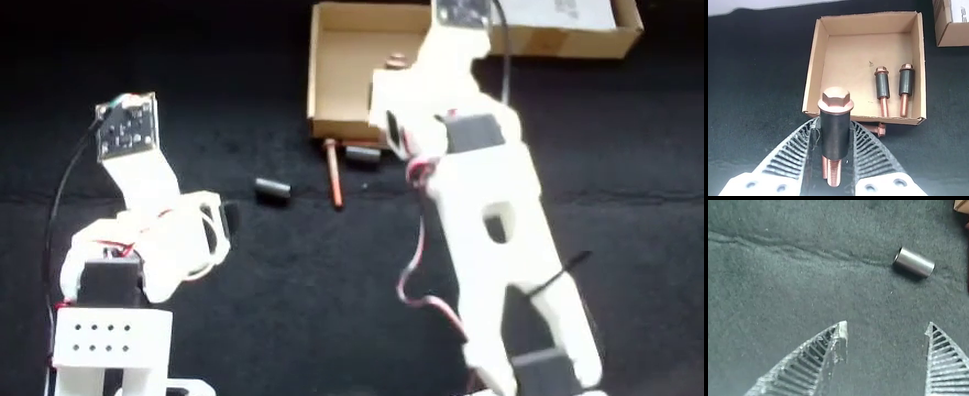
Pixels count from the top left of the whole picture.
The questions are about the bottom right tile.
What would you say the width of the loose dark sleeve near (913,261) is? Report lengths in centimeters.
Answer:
1.6 cm
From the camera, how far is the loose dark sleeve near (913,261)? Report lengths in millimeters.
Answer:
221 mm
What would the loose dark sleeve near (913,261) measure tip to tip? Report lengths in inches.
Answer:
1.4 in
